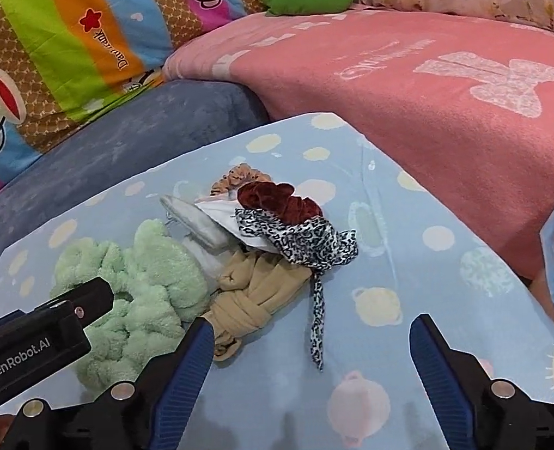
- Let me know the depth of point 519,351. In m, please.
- around 0.181 metres
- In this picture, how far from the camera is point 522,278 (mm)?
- around 396 millimetres
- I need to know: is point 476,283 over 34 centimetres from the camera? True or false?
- false
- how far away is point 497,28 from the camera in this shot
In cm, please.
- around 63.1 centimetres
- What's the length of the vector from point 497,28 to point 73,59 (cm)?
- around 113.4 centimetres
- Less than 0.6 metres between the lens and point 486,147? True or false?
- true
